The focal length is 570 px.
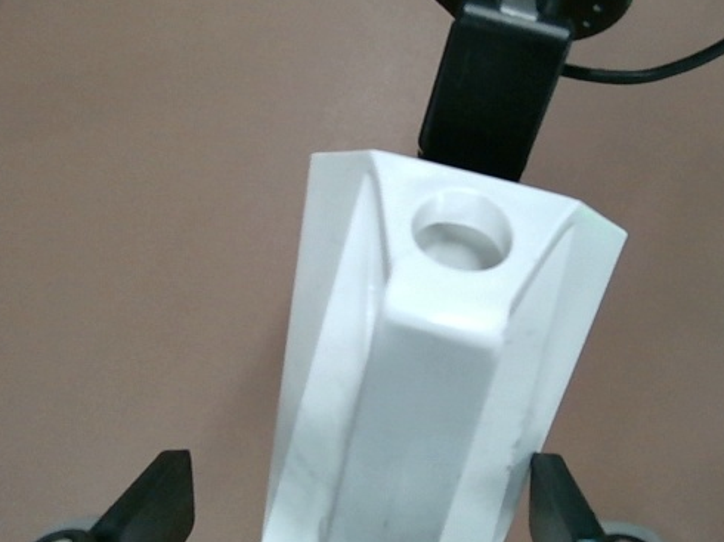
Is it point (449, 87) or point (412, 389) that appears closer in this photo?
point (412, 389)

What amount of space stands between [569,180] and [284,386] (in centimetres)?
54.2

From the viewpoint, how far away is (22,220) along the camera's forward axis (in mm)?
570

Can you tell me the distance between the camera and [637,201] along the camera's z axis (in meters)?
0.611

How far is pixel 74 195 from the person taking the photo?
57.7 cm

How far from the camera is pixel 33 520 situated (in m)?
0.535

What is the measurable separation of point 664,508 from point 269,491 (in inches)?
22.33

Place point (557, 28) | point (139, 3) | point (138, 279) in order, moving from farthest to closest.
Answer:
point (139, 3) > point (138, 279) > point (557, 28)

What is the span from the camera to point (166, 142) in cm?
58.9

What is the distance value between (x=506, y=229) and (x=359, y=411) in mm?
51

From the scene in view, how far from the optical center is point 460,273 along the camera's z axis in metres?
0.117

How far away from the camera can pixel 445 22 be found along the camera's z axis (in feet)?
2.053

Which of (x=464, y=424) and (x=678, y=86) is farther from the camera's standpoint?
(x=678, y=86)

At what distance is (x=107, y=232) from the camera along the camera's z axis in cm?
57.4

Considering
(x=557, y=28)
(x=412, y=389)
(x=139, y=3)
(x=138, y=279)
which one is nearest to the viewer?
(x=412, y=389)

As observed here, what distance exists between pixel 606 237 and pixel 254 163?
1.630 feet

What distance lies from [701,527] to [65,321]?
0.670 metres

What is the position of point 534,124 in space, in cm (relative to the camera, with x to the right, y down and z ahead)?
(4.9, -4.2, 16.1)

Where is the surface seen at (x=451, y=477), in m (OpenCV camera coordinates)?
(0.020, 0.047, 0.128)

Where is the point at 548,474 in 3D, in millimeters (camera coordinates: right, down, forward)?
(45, 49, 134)

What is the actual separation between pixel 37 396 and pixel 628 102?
0.682 m

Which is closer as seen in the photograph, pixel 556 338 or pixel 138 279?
pixel 556 338

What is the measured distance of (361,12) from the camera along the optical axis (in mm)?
622
